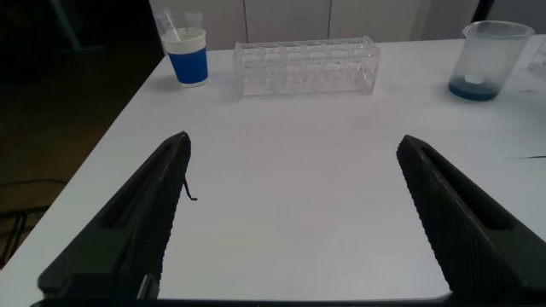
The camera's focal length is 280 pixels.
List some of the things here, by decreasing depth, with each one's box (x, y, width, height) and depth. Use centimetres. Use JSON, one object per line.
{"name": "blue and white cup", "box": [161, 27, 47, 60], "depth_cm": 47.8}
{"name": "clear plastic beaker", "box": [449, 20, 85, 81], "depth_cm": 39.6}

